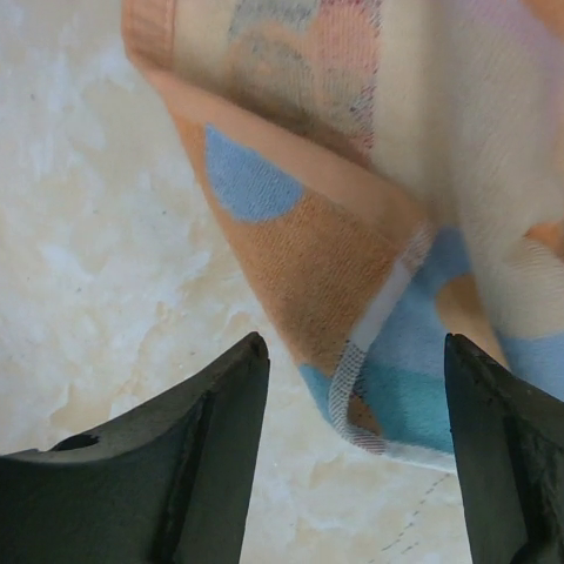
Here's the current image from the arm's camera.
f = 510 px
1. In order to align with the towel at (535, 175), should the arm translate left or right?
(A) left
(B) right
B
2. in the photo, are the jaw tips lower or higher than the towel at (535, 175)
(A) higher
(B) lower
B
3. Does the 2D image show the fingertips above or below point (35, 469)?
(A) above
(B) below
A
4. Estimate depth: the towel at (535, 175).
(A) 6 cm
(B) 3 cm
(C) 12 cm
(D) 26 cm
C
